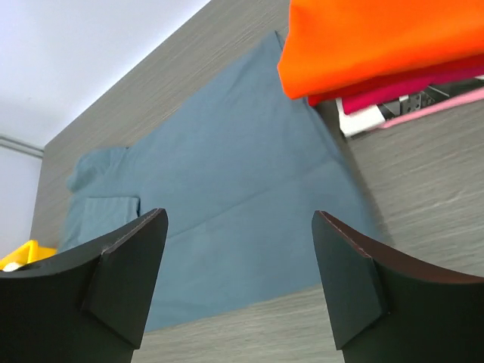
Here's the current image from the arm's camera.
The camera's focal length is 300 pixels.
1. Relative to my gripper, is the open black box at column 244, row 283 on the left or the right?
I can't find the open black box in this picture.
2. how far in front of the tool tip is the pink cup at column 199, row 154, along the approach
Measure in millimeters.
No pink cup in view, so I can't say.
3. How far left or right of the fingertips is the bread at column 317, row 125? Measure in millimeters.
I can't find the bread in this picture.
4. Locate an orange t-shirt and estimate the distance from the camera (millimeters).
column 378, row 38, 242 millimetres
